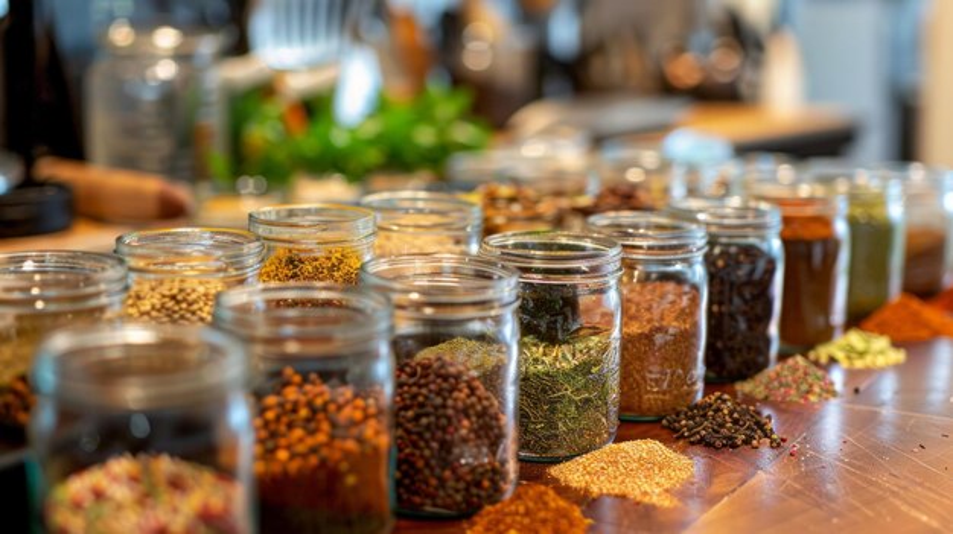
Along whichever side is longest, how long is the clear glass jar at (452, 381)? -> That's around 11.3 cm.
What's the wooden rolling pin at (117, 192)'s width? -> That'd be about 4.2 cm.
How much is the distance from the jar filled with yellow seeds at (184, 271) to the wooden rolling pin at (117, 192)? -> The distance is about 64.1 cm.
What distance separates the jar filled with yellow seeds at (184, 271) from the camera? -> Around 80.5 cm.
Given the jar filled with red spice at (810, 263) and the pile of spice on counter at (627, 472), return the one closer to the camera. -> Looks like the pile of spice on counter.
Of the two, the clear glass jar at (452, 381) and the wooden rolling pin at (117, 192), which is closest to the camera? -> The clear glass jar, by the look of it.
